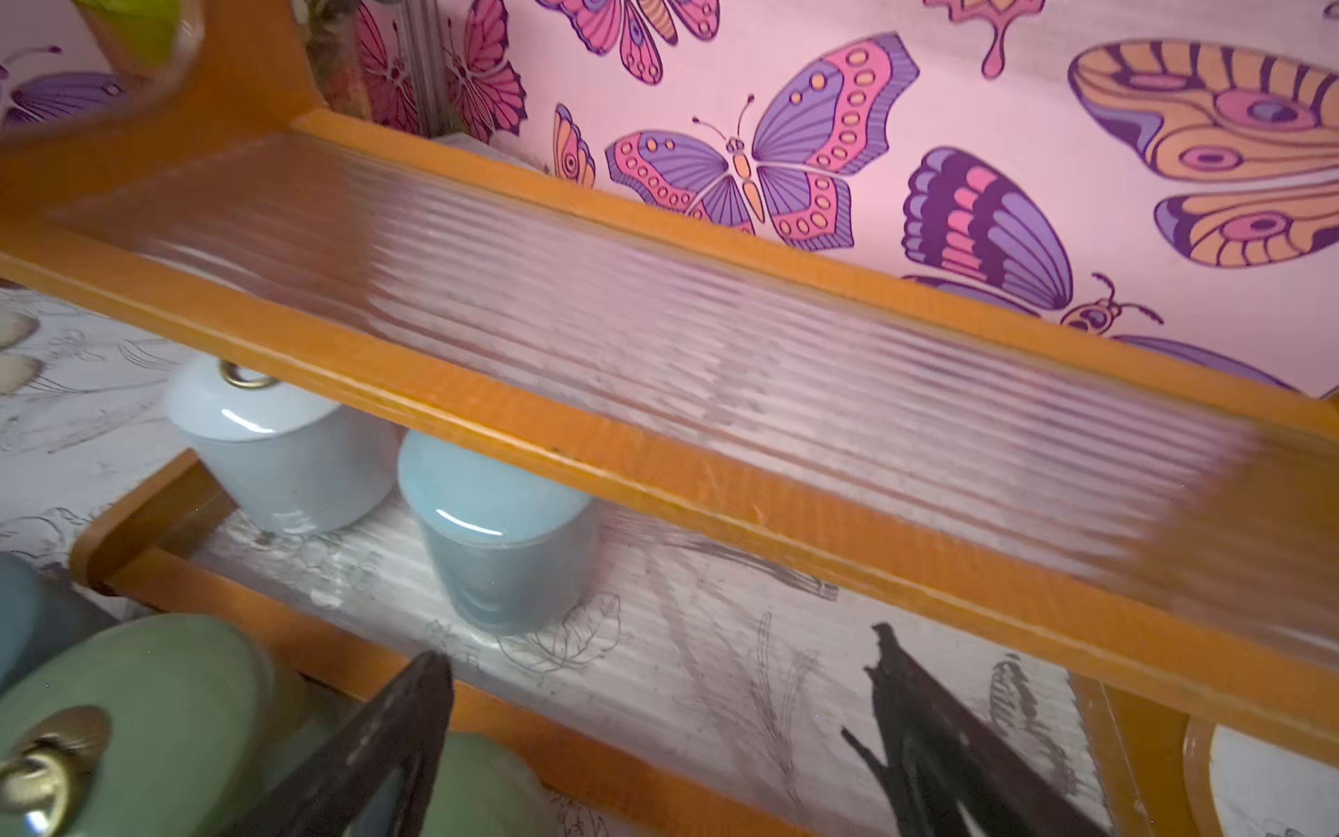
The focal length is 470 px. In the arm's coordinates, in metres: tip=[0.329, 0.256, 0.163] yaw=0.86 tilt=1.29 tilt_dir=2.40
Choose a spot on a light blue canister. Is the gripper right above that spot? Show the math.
Light blue canister: pixel (509, 527)
Spot straight below the gripper: (614, 813)
Gap right in the picture: about -0.049 m
Gap up in the picture: about 0.060 m
Picture right, in the arm's axes = (cos(yaw), sin(yaw)) = (cos(0.86), sin(0.86)) = (0.652, 0.758)
Picture up, in the arm's axes = (-sin(yaw), cos(yaw)) = (-0.758, 0.652)
Move = gap right * picture right + gap up * picture up = -0.049 * (0.652, 0.758) + 0.060 * (-0.758, 0.652) = (-0.077, 0.002) m
Goal = tip + move = (0.329, 0.256) + (-0.077, 0.002) = (0.252, 0.258) m
Distance to move = sqrt((-0.077)^2 + 0.002^2) = 0.077 m
Lined up (within 0.02 m)? 0.077 >= 0.02, so no
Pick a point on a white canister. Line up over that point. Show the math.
White canister: pixel (300, 455)
Spot straight below the gripper: (614, 813)
Gap right in the picture: about -0.149 m
Gap up in the picture: about 0.099 m
Picture right, in the arm's axes = (cos(yaw), sin(yaw)) = (cos(0.86), sin(0.86)) = (0.652, 0.758)
Picture up, in the arm's axes = (-sin(yaw), cos(yaw)) = (-0.758, 0.652)
Move = gap right * picture right + gap up * picture up = -0.149 * (0.652, 0.758) + 0.099 * (-0.758, 0.652) = (-0.172, -0.048) m
Goal = tip + move = (0.329, 0.256) + (-0.172, -0.048) = (0.157, 0.208) m
Distance to move = sqrt((-0.172)^2 + (-0.048)^2) = 0.179 m
Lined up already (within 0.02 m)? 0.179 >= 0.02, so no
